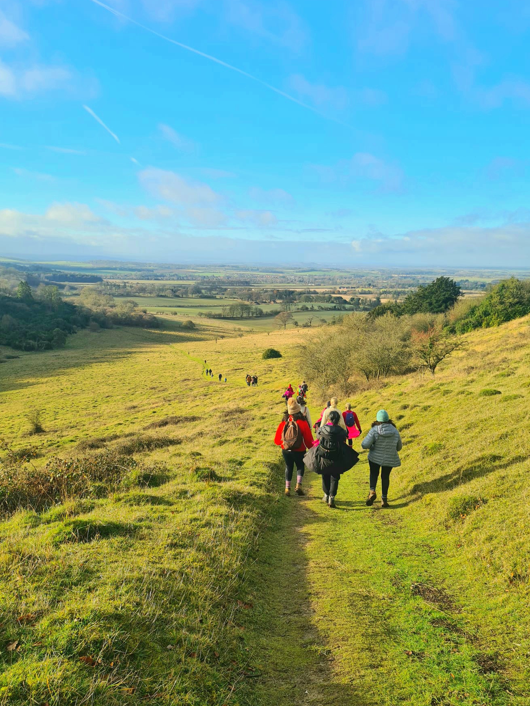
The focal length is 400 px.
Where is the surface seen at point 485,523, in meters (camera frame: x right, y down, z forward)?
(4.07, 3.17, 7.27)

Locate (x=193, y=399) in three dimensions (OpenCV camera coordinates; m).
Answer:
(-7.50, 4.99, 42.62)

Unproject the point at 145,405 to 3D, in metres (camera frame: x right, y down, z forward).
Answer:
(-12.63, 5.69, 42.79)

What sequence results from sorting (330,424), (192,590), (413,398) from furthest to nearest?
1. (413,398)
2. (330,424)
3. (192,590)

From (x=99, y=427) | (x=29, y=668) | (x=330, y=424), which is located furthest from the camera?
(x=99, y=427)

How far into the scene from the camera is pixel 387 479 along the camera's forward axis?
9558mm

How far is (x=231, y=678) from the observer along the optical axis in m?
4.28

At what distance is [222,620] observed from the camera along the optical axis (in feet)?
16.7

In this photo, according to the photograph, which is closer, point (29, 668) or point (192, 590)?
point (29, 668)

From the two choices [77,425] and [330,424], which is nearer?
[330,424]

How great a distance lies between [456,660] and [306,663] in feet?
5.64

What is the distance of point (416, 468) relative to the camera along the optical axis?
1113 centimetres

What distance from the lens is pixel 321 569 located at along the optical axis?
22.4 ft

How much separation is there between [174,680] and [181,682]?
89mm

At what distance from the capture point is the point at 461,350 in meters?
34.8

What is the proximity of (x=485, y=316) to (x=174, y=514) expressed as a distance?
195 ft

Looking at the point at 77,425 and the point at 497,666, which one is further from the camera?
the point at 77,425

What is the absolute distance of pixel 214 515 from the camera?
813 cm

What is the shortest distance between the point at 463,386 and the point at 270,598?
15.2m

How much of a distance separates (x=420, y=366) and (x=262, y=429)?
49.4 feet

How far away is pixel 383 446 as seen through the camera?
9368mm

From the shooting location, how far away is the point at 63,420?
40501mm

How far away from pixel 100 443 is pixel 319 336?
23.8m
